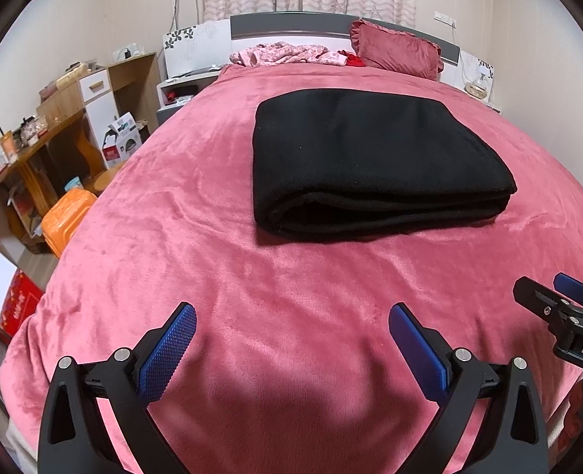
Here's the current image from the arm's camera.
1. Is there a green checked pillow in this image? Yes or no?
no
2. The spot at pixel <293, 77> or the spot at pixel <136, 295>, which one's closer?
the spot at pixel <136, 295>
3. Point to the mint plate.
mint plate not visible
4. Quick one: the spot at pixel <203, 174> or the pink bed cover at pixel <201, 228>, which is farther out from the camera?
the spot at pixel <203, 174>
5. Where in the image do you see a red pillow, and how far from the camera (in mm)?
<397, 56>, 1163 millimeters
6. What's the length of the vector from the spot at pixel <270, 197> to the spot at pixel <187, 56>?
1864 millimeters
